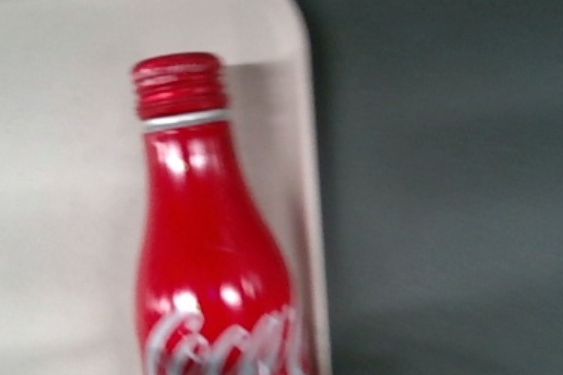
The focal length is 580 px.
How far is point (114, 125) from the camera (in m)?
0.211
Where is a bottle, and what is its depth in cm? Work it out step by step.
Location: (218, 327)
Endpoints: (138, 319), (293, 296)
Span in the image = sqrt((293 - 138)^2 + (319 - 296)^2) = 157 px
Actual span: about 4.9 cm
Distance = focal length * actual span / span in the image = 580 * 4.9 / 157 = 18.1 cm
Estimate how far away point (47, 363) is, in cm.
22.0
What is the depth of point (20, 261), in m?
0.216
